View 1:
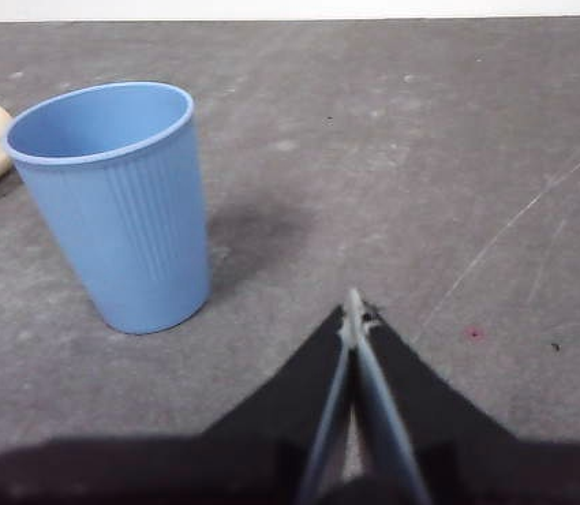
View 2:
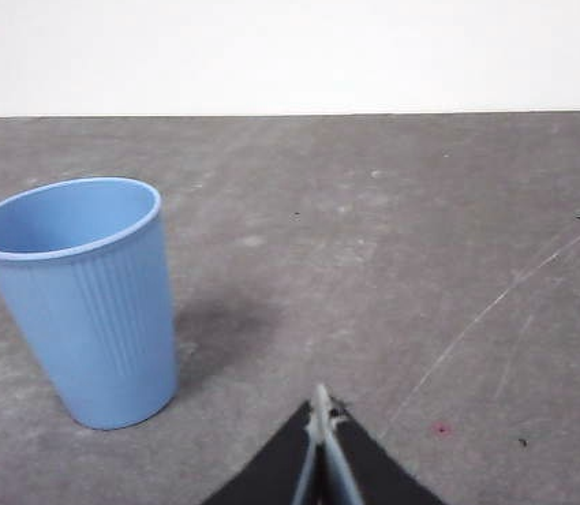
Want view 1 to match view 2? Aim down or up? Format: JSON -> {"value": "up"}
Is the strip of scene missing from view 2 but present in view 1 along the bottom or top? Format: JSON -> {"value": "bottom"}
